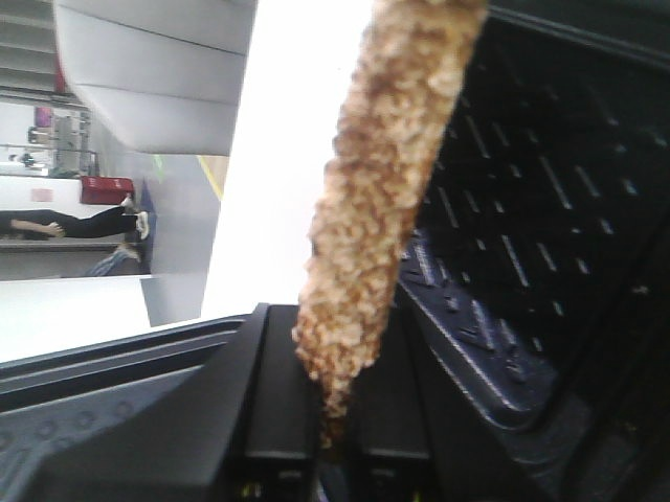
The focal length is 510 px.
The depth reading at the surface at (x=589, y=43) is 137 mm.
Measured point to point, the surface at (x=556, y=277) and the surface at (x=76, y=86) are 1211 mm apart.
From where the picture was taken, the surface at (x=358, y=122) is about 78 mm away.
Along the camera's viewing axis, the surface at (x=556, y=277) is 145 mm out.
